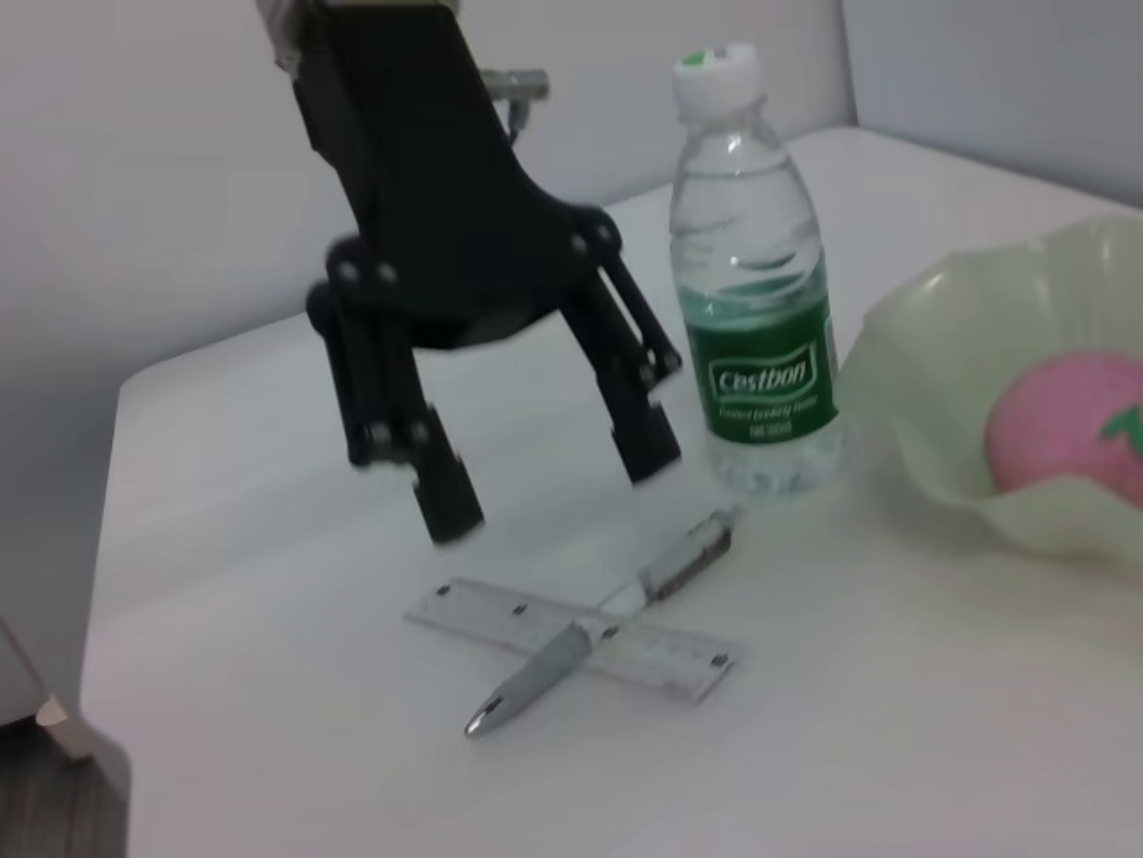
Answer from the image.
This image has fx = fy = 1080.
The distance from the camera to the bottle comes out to 0.413 m.
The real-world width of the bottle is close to 0.058 m.
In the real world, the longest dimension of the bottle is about 0.178 m.
